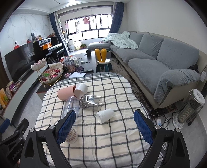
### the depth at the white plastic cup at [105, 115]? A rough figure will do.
29 centimetres

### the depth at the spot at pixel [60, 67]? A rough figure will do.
76 centimetres

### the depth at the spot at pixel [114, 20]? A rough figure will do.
228 centimetres

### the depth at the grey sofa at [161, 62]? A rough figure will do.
101 centimetres

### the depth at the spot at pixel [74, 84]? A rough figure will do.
52 centimetres

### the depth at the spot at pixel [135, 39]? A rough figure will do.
178 centimetres

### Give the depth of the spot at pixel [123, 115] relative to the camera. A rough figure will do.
33 centimetres

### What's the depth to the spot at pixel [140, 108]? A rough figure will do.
34 centimetres

